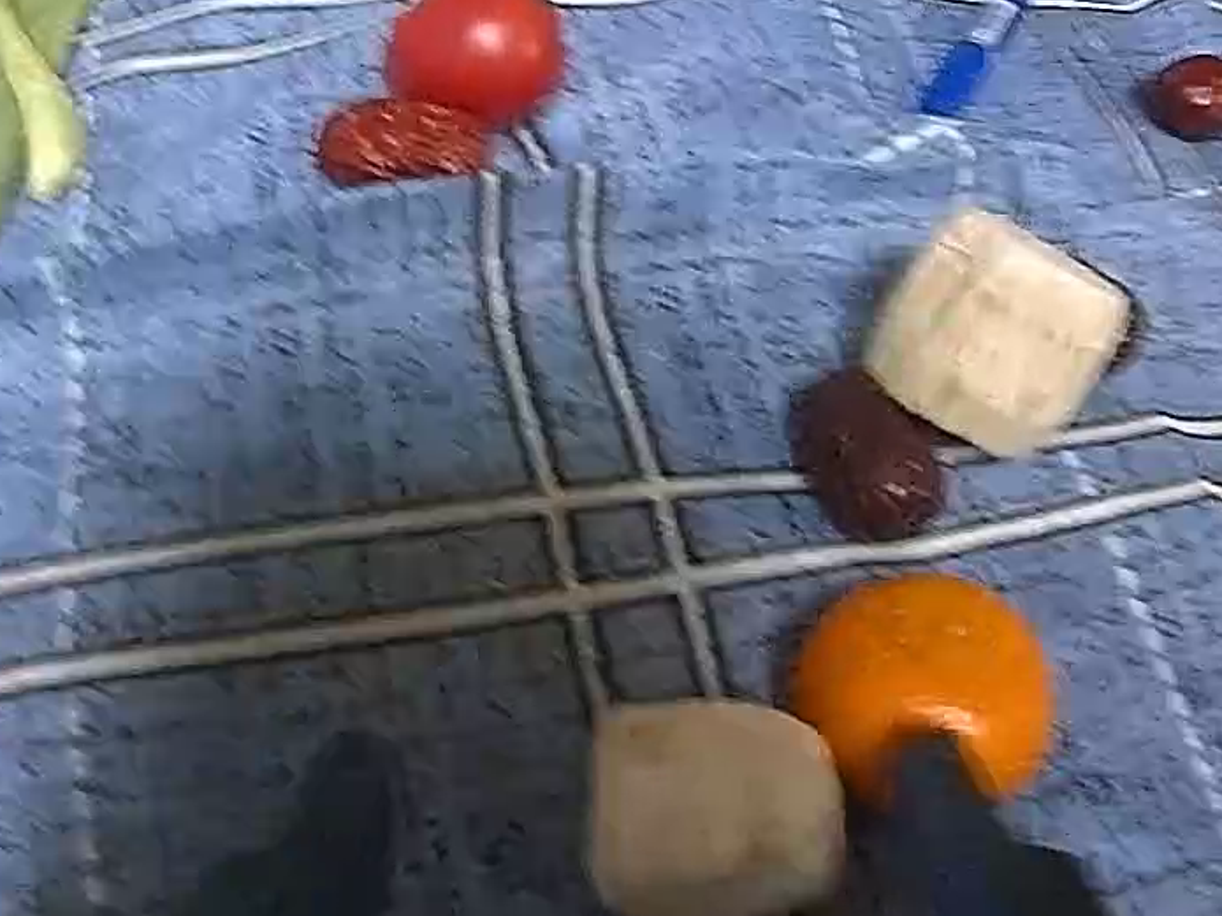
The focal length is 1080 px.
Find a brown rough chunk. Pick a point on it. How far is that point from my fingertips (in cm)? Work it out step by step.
Where the fingertips would meet: pixel (642, 751), depth ≈ 13.1 cm
Brown rough chunk: pixel (869, 465), depth ≈ 15.4 cm
Forward = object depth - fingertip depth = 15.4 - 13.1 = 2.3 cm
Right of the fingertips ≈ 3.3 cm
Down from the fingertips ≈ -3.5 cm
Total distance = sqrt(forward^2 + right^2 + down^2) = sqrt(2.3^2 + 3.3^2 + (-3.5)^2) = 5.3 cm
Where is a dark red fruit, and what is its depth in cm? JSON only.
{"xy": [389, 139], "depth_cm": 17.1}
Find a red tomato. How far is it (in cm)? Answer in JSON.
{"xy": [477, 44], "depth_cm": 17.7}
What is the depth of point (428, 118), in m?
0.176
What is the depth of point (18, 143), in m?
0.171
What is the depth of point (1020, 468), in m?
0.171
